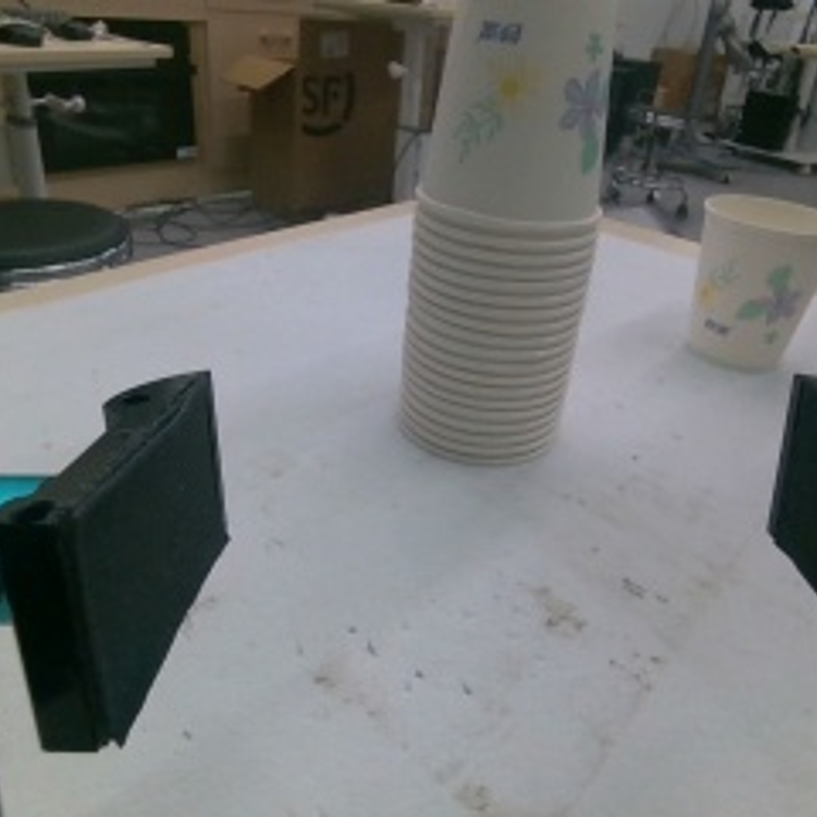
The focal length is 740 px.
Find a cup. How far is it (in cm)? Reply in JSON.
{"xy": [771, 239], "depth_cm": 36.5}
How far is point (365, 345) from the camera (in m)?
0.395
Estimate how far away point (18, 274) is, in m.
1.024
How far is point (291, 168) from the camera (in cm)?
250.8
